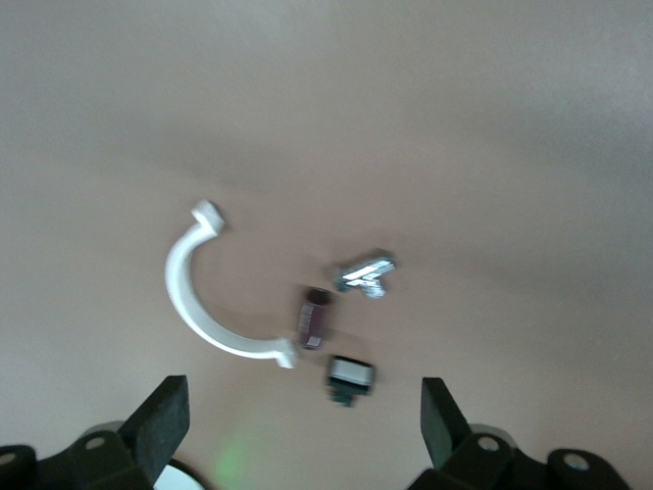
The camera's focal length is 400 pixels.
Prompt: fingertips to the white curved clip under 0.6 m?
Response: Yes

